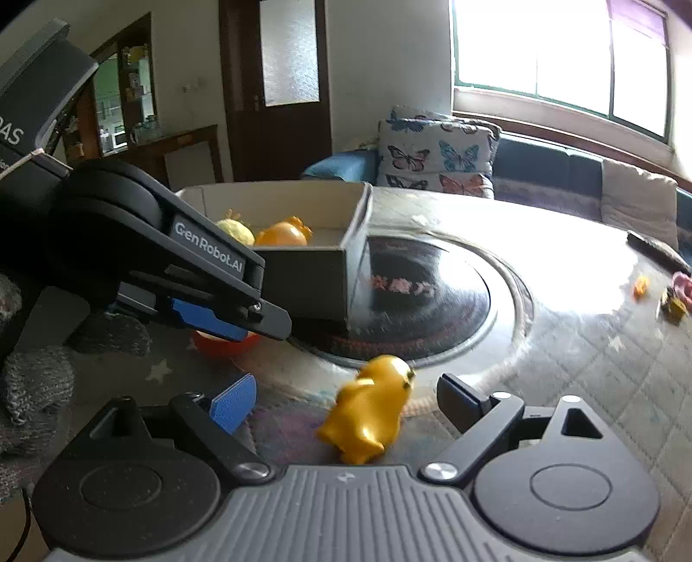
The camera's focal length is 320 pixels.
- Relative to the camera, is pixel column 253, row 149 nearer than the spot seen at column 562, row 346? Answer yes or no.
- no
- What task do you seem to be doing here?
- I seem to be picking up small toy-like objects from the table, perhaps to put them in the box.
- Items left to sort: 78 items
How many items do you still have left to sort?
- 78 items
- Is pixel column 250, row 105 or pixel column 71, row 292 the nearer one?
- Between pixel column 250, row 105 and pixel column 71, row 292, the one closer to the camera is pixel column 71, row 292.
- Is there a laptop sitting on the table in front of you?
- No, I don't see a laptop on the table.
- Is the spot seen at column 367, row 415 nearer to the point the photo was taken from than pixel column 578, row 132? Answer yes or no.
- yes
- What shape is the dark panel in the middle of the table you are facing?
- The dark panel is round.
